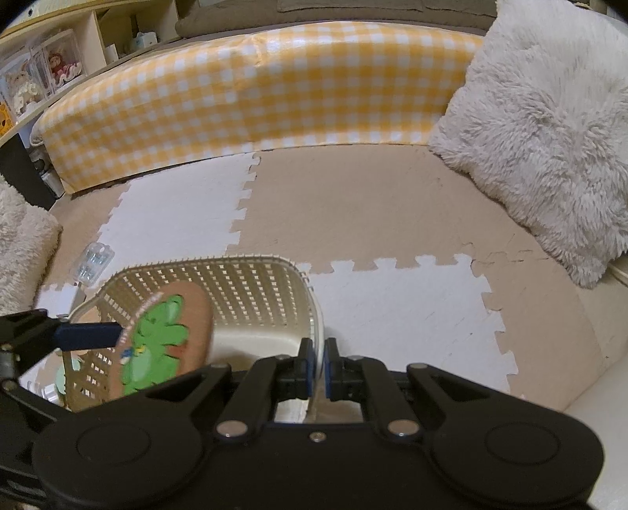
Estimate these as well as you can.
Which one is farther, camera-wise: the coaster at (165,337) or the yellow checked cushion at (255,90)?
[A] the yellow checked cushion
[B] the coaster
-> A
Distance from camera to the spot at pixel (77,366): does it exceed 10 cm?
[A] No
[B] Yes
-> B
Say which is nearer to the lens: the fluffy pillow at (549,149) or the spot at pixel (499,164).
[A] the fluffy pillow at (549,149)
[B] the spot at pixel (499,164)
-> A
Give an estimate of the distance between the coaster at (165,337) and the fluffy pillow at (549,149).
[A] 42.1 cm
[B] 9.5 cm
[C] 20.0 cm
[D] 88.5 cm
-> A
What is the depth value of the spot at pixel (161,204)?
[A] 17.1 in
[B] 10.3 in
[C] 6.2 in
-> A
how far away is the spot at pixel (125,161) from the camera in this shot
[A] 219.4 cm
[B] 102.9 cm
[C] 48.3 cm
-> C
